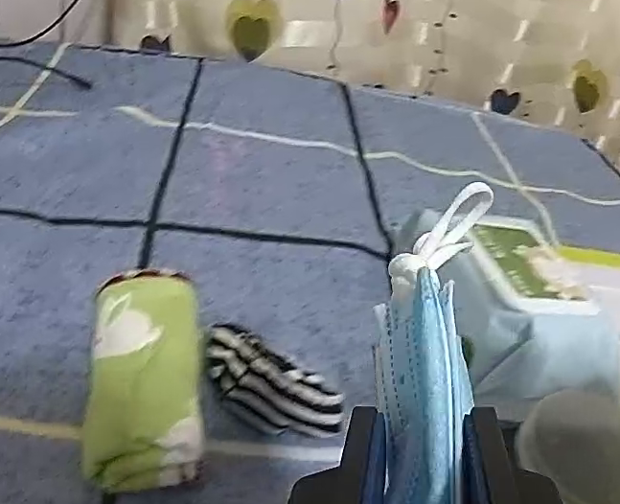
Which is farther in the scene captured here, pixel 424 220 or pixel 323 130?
pixel 323 130

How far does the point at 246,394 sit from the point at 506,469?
0.647 feet

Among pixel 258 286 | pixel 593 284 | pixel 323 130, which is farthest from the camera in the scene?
pixel 323 130

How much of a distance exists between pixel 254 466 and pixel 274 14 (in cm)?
50.9

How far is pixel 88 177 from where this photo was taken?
1.339 feet

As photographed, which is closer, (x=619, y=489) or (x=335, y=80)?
(x=619, y=489)

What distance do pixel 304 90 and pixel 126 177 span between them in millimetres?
256

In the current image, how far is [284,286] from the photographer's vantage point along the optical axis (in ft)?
1.188

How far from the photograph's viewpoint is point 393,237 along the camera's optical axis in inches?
16.98

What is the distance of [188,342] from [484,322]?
0.150 metres

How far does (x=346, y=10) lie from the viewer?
62.4 cm

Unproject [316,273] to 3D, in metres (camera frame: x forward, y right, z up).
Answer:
(0.377, 0.004, -0.014)

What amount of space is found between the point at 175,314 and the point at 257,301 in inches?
2.95

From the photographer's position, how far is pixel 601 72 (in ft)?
2.394

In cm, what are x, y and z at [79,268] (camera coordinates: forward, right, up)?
(33.7, -14.0, -0.9)

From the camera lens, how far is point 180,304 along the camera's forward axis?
28.9 centimetres

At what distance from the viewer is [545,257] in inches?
13.07

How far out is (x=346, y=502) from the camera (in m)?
0.088

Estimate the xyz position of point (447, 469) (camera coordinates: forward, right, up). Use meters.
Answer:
(0.101, 0.024, -0.040)

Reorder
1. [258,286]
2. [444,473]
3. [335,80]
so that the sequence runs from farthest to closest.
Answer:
[335,80], [258,286], [444,473]

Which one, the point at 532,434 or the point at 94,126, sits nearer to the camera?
the point at 532,434

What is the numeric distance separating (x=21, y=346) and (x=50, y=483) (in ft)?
0.273

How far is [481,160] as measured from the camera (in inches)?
22.85
